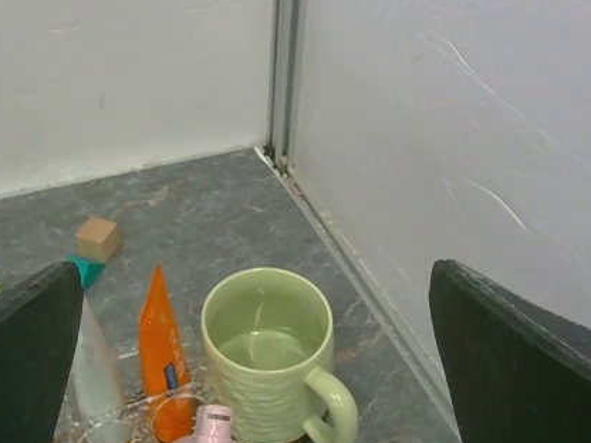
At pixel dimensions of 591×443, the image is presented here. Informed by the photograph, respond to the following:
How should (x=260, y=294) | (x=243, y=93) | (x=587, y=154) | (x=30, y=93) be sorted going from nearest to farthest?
1. (x=587, y=154)
2. (x=260, y=294)
3. (x=30, y=93)
4. (x=243, y=93)

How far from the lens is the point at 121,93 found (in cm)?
67.7

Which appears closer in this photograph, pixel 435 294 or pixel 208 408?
pixel 435 294

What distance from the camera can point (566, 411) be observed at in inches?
3.40

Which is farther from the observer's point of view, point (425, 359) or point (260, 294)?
point (425, 359)

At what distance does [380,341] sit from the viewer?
55.4 centimetres

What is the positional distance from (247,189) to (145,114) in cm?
15.0

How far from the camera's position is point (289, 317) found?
0.48 m

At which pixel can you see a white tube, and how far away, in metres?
(94,379), 0.334 metres

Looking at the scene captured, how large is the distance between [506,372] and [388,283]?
0.54 meters

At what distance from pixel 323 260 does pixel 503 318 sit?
20.43 inches

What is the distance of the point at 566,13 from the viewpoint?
1.185ft

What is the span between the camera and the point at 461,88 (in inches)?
18.24

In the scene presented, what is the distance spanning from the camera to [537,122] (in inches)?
15.87

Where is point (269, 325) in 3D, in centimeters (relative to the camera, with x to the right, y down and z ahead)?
(-2.2, 8.3, 49.5)

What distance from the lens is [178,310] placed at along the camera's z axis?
1.851ft

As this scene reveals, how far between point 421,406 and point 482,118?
0.23 m

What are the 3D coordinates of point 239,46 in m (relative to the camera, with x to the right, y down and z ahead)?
(-0.066, -0.204, 0.704)
